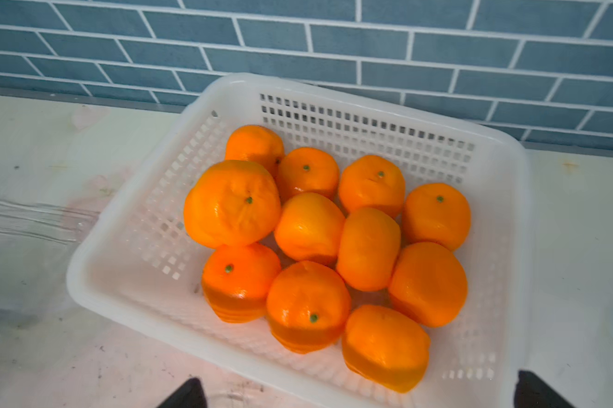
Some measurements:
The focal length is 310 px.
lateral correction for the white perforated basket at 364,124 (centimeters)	right by 1.3
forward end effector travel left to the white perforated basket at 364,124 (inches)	11.6
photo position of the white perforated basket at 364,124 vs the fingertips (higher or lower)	higher
